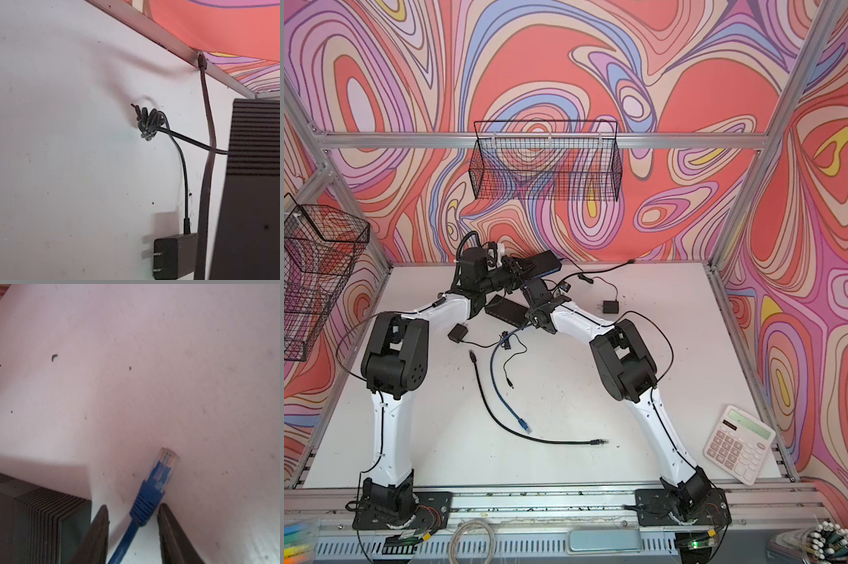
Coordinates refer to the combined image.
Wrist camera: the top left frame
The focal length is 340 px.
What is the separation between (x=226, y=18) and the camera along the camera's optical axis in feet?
1.318

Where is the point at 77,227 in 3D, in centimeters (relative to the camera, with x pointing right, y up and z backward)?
(-3.9, -5.8, -28.5)

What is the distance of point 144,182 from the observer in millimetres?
352

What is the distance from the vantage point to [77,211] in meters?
0.287

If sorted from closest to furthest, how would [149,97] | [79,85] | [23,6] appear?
1. [23,6]
2. [79,85]
3. [149,97]

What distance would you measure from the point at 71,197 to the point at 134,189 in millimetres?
70

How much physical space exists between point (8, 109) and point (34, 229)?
2.84 inches

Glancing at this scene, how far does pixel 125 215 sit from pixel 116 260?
1.33 inches

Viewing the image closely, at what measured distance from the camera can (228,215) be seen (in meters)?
0.075

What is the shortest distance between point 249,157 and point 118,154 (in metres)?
0.241

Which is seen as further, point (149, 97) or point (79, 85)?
point (149, 97)

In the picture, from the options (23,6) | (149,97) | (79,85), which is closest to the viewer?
(23,6)

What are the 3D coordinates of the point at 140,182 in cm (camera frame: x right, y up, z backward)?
(0.4, -3.7, -34.7)

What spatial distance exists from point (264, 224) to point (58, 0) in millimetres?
254

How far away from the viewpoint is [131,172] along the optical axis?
33.7 centimetres

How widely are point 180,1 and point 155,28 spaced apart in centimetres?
5.0

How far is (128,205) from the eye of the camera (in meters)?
0.332

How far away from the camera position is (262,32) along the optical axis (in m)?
0.428

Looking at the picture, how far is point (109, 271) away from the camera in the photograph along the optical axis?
309 millimetres

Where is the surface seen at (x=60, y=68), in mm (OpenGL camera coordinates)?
(-52, 49, -280)

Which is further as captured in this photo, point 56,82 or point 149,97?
point 149,97

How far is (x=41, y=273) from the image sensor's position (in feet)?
0.858
